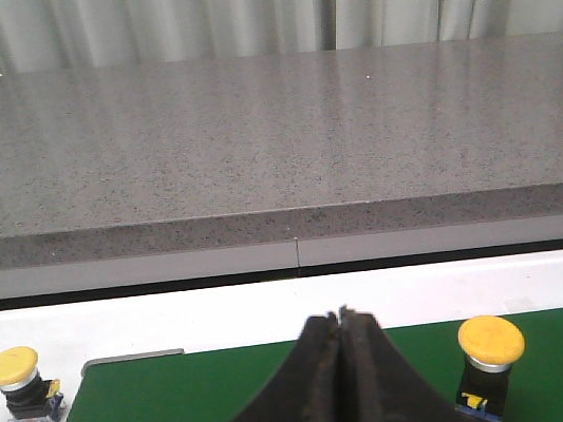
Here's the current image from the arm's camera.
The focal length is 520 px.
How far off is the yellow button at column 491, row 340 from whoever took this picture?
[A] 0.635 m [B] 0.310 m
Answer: [B]
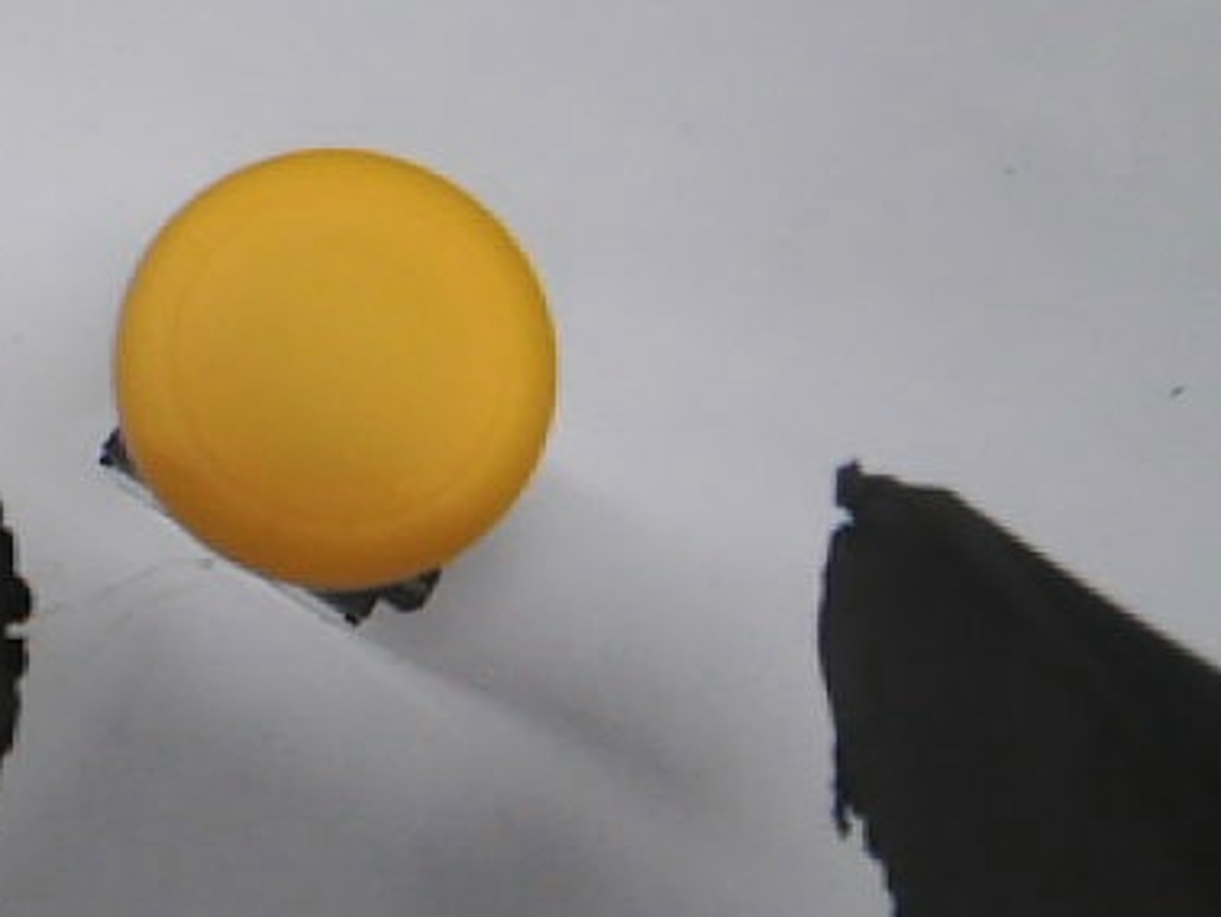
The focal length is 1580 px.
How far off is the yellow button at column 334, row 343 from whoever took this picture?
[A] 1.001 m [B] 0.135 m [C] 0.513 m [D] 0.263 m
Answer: [B]
